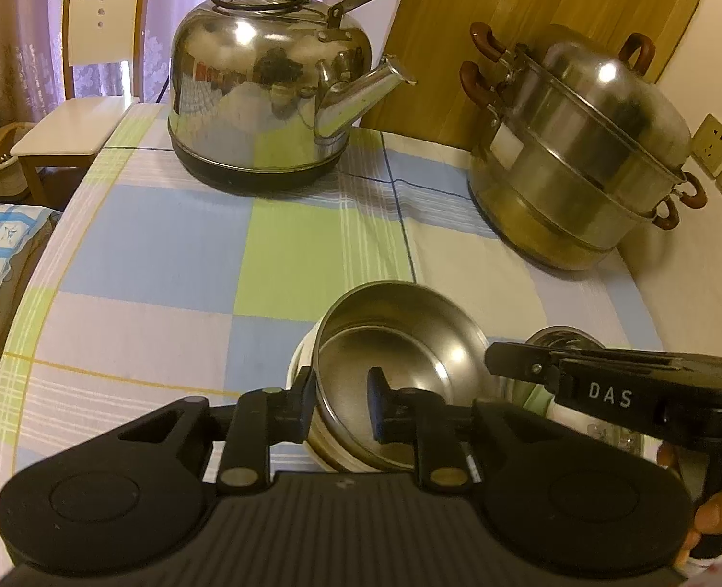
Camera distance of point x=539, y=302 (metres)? 0.398 m
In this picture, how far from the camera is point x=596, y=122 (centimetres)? 27.3 cm
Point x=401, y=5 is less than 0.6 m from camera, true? yes
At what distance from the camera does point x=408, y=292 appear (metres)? 0.220 m
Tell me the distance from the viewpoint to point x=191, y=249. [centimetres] 30.8 cm
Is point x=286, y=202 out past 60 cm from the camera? no
